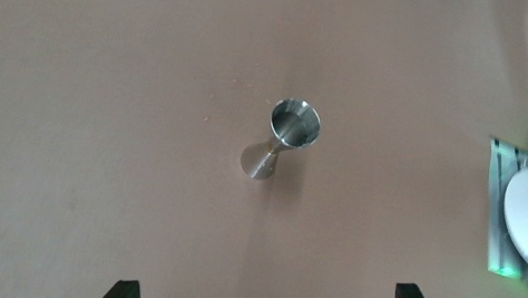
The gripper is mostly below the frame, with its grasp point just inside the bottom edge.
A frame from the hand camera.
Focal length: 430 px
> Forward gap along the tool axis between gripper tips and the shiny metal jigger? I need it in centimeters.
27.2 cm
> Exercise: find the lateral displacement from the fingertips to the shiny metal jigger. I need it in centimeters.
0.7 cm to the right
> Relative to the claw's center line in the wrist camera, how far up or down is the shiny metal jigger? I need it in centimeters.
4.6 cm up
